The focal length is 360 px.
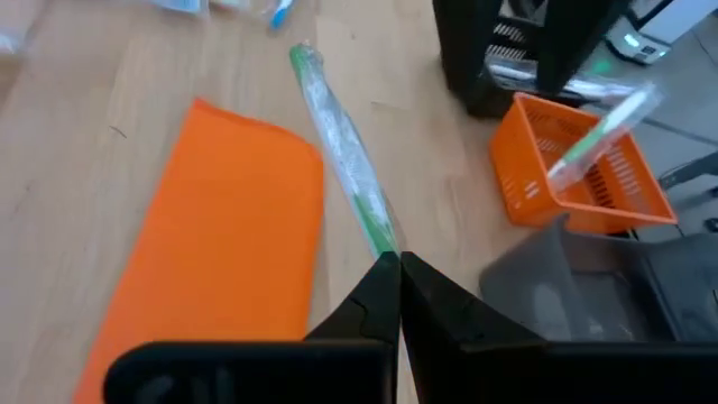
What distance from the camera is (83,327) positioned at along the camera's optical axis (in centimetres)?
17.0

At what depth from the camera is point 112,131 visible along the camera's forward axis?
21.8cm

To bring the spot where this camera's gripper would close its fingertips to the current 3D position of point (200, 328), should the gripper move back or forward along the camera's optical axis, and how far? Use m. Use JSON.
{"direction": "forward", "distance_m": 0.078}

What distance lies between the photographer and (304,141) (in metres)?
0.27

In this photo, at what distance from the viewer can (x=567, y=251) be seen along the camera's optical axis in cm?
27.7

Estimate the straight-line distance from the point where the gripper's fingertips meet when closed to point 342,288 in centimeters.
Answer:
12.8

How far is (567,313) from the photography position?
194mm

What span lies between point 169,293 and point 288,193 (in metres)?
0.09

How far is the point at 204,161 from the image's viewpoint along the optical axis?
231 millimetres

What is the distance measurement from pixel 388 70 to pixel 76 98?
0.815ft

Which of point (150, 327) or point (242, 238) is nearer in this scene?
point (150, 327)

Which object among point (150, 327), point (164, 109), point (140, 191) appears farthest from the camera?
point (164, 109)

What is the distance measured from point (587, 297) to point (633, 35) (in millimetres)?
3441

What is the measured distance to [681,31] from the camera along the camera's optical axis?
2.79 m

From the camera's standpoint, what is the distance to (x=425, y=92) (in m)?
0.36

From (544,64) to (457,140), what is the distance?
165 mm

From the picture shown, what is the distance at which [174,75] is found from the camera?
0.25 meters

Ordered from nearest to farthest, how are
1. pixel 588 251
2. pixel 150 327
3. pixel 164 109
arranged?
pixel 150 327 < pixel 164 109 < pixel 588 251

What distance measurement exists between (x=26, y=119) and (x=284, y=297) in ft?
0.58

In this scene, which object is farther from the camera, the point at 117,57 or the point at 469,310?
the point at 117,57

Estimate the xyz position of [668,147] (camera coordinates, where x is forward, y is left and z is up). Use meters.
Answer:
(2.473, -2.122, 0.386)

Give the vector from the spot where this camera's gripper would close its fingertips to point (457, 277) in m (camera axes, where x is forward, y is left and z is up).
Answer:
(0.160, -0.061, -0.037)

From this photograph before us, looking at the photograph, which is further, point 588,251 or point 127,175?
point 588,251

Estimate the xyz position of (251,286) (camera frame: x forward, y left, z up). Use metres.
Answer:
(0.207, 0.062, -0.048)

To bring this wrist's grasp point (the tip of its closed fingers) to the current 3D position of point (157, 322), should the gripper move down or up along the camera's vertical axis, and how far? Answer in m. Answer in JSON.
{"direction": "down", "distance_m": 0.042}

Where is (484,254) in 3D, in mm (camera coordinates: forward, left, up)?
(290, -99, -41)

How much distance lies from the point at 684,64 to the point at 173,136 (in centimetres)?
472.1
